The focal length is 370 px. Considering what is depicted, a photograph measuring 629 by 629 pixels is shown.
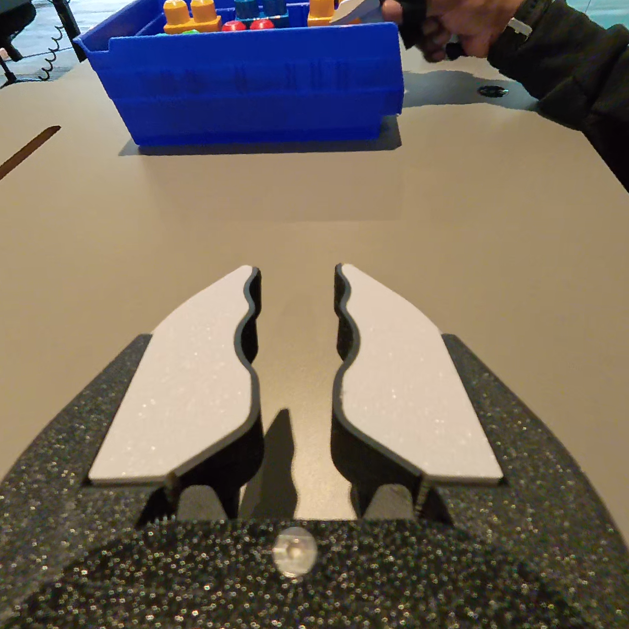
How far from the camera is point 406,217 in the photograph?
0.978 feet

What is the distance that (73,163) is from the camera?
1.233 ft

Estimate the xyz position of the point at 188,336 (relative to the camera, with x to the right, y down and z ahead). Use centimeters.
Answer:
(-3.2, 0.5, 9.2)

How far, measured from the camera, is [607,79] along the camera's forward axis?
35.1cm

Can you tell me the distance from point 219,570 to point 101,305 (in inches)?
9.73

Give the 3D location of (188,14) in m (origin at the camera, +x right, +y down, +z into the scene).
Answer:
(-0.148, -0.350, 0.409)

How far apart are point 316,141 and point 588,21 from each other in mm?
271

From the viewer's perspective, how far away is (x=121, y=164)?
0.370 m

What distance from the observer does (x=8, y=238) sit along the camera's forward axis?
300 mm

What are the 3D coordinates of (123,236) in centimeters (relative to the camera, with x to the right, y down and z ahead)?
(-15.9, -6.6, 29.6)

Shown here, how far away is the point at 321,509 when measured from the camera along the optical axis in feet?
0.560

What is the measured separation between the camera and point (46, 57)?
2897 mm

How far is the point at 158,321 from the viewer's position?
24.0cm

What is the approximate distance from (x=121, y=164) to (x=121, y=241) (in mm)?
132

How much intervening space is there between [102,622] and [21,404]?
0.217 metres

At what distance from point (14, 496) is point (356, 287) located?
9.2cm

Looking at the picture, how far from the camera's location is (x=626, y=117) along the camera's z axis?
0.345m
